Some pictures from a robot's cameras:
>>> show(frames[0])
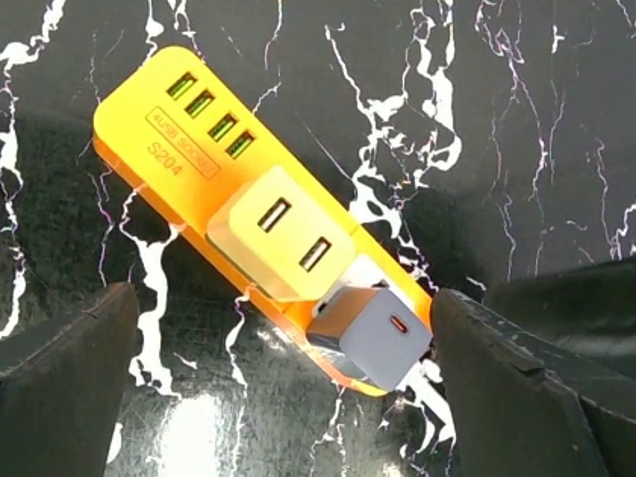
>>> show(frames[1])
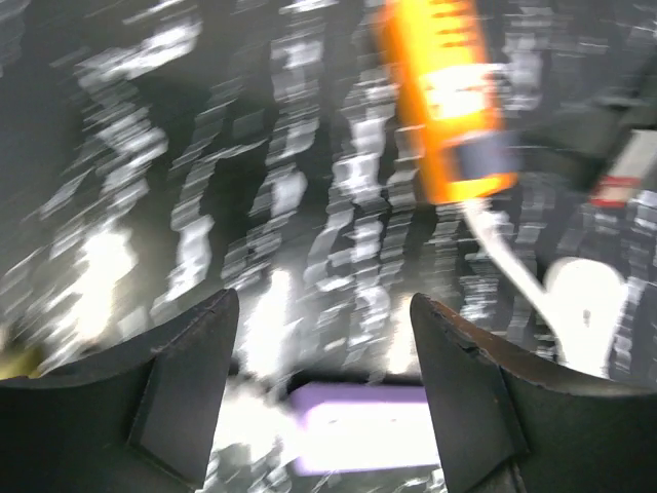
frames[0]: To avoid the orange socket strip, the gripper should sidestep right.
